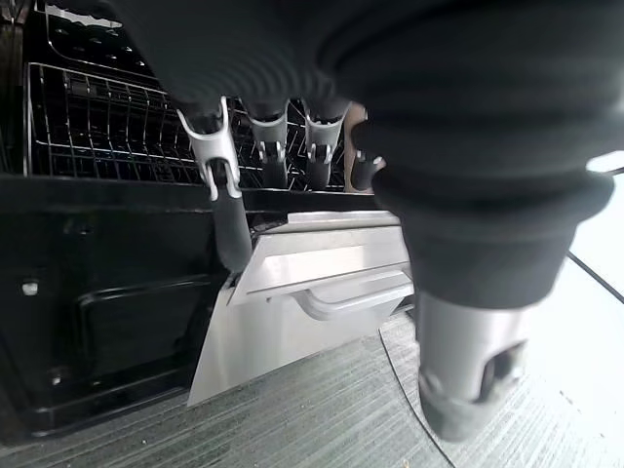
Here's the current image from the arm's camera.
The point at (358,413) or the point at (451,383), farther from camera? Answer: the point at (358,413)
The point at (214,207) or the point at (462,288), farther from camera? Answer: the point at (214,207)
The point at (437,391) or the point at (584,449), farther from camera? Answer: the point at (584,449)
Quick one: depth of the point at (506,414)? Measure in inches. Answer: about 35.0 inches
What is the Euclidean distance between the point at (451,383) and the point at (584,449)? Measure in inches. Answer: about 50.1 inches
